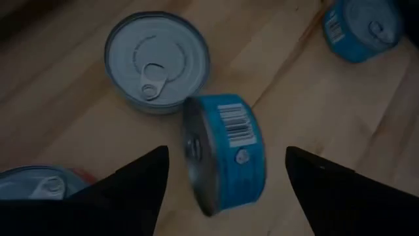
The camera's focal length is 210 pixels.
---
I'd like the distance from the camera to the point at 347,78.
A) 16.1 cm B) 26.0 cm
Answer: B
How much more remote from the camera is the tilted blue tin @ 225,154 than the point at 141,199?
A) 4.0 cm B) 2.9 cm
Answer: A
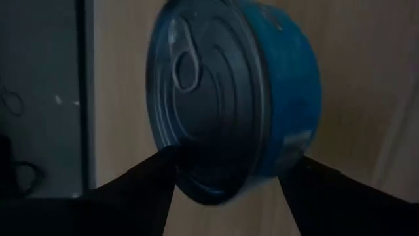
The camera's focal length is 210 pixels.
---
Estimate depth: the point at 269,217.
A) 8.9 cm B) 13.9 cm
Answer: B
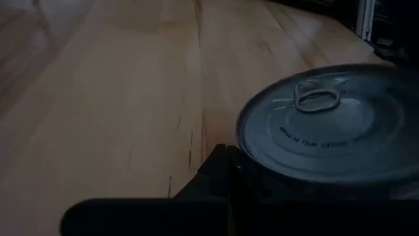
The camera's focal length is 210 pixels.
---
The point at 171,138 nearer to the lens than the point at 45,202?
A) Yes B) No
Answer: B
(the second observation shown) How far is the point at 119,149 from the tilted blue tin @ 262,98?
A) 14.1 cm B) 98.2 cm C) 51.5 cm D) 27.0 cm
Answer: A
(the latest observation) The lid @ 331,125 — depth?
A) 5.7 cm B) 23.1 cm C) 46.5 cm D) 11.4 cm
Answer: D
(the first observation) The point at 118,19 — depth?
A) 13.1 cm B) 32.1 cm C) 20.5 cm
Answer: C
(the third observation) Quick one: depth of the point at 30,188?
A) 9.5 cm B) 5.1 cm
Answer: A
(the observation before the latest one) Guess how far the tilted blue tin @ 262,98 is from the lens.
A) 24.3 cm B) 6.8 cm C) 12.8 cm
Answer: B
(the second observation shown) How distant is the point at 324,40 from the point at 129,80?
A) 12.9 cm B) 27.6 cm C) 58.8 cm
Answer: A
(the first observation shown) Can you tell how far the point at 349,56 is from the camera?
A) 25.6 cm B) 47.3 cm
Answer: A
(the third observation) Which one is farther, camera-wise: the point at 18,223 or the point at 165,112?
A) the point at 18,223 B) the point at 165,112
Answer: B
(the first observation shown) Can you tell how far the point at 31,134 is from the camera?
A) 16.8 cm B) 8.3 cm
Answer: A
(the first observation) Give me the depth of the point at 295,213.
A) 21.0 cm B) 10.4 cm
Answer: A
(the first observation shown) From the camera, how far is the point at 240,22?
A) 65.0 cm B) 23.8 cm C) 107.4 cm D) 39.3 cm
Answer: B
